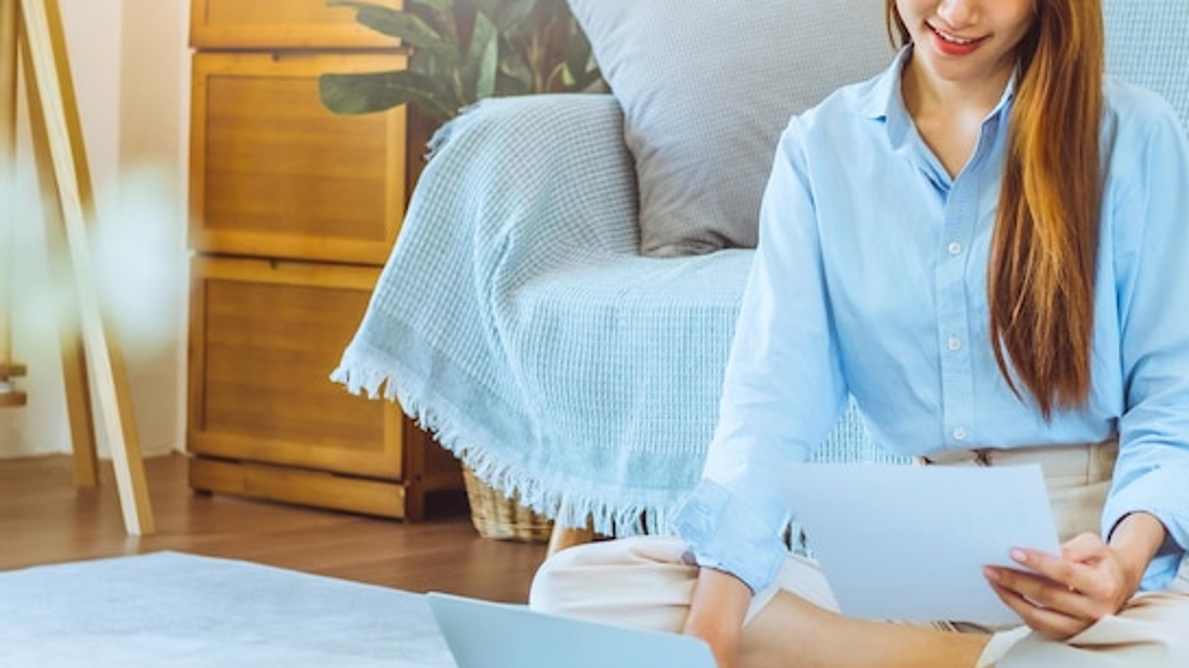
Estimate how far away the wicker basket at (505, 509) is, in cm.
494.3
